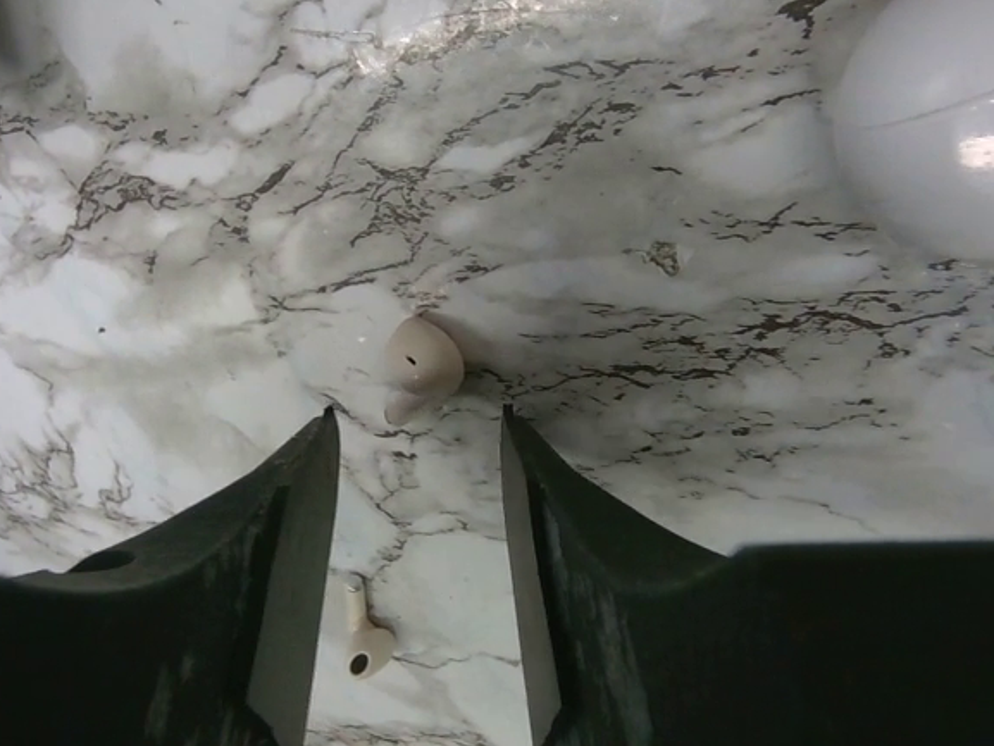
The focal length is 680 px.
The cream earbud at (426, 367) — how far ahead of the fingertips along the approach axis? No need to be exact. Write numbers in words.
one centimetre
